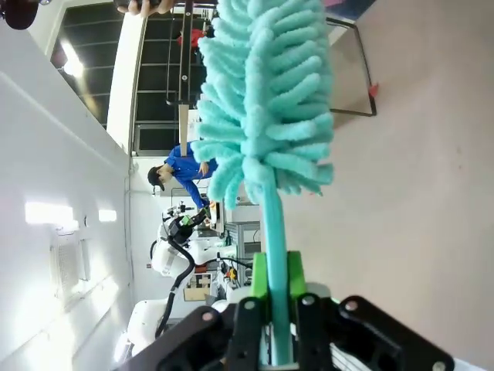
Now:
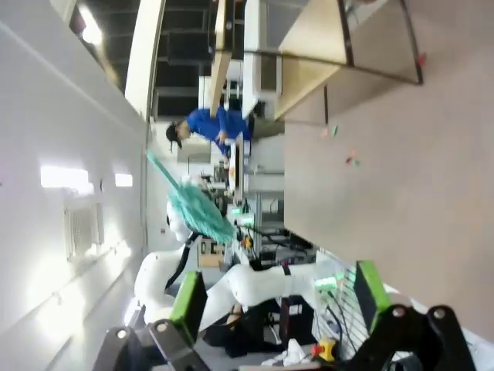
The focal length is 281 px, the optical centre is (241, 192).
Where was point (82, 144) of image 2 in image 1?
[65, 181]
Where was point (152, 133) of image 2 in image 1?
[134, 167]
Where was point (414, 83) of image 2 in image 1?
[367, 114]
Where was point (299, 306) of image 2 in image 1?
hidden
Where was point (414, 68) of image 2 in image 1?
[368, 99]
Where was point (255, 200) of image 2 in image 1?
[237, 232]
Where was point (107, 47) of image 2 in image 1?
[88, 79]
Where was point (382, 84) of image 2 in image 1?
[338, 118]
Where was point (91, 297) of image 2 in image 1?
[79, 334]
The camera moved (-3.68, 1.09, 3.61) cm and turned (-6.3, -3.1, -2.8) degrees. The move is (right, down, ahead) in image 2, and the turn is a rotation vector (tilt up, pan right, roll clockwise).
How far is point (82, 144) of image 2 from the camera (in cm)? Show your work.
Match in image 1: (65, 181)
Lens distortion: too large to triangulate
Estimated depth ≈ 297.2 cm
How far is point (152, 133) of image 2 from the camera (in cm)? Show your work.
Match in image 1: (134, 167)
Lens distortion: small
Corrected for the turn = (134, 167) rotated by (6.3, 3.1, 2.8) degrees = (152, 131)
Disparity in y = 131 - 133 = -2 px, too small to triangulate
Estimated depth ≈ 548.0 cm
